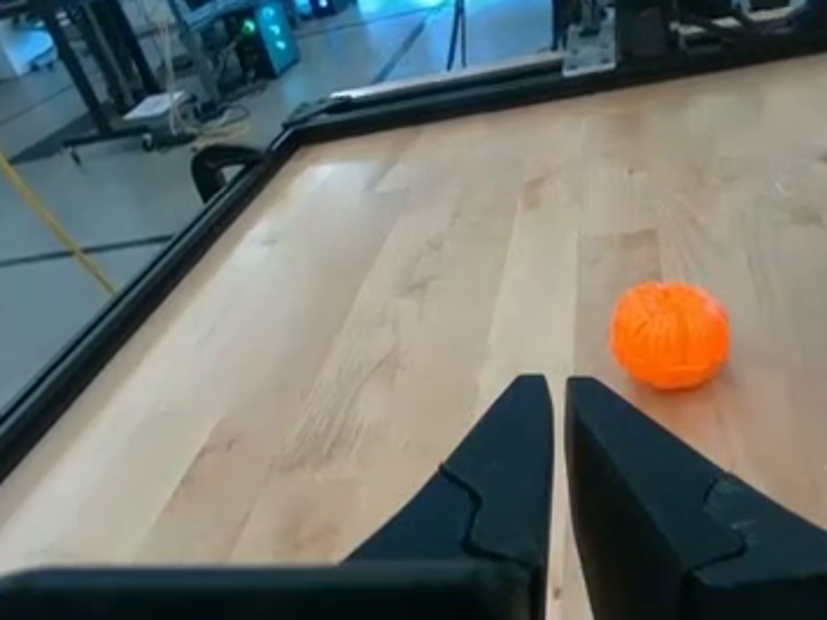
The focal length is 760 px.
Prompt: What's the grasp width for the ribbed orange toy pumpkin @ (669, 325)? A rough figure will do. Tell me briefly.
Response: About 5 cm.

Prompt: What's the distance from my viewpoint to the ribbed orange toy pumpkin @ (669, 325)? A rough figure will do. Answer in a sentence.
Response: Its depth is about 32 cm.

